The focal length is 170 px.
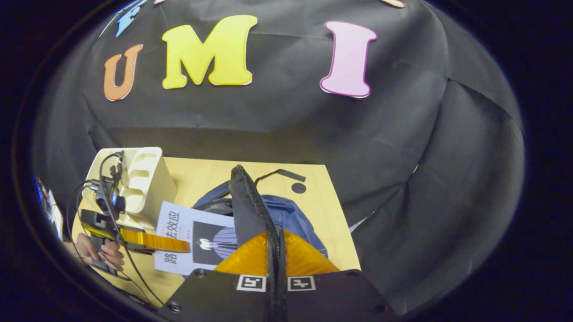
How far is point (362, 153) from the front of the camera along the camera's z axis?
2.141ft

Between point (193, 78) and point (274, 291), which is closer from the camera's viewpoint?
point (274, 291)

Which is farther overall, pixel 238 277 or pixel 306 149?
pixel 306 149

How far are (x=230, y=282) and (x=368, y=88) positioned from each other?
0.620 metres

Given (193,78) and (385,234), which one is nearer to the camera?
(193,78)

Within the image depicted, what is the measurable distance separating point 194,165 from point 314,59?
26.35 inches

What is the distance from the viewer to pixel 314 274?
73 mm

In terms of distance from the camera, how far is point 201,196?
21.55 inches

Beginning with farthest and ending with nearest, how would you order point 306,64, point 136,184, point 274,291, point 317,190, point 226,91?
point 317,190 > point 226,91 > point 306,64 > point 136,184 > point 274,291

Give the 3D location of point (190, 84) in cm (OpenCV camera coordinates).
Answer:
(-33.4, -32.2, 48.1)

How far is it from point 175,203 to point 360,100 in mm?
770

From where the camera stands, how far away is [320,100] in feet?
1.715

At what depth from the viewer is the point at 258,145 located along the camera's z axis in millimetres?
661

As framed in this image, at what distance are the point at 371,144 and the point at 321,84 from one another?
1.082ft

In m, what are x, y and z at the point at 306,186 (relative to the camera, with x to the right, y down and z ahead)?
(0.078, 0.111, 0.656)

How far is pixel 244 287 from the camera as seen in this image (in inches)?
2.23

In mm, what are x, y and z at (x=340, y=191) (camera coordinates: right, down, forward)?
(268, 163, 799)

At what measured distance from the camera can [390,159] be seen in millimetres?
641

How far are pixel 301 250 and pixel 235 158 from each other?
26.16 inches

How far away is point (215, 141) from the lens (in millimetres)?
635

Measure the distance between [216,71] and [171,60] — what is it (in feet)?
0.673

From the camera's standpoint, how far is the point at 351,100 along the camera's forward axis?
514mm

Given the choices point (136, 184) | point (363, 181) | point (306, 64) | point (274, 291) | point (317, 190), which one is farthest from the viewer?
point (363, 181)
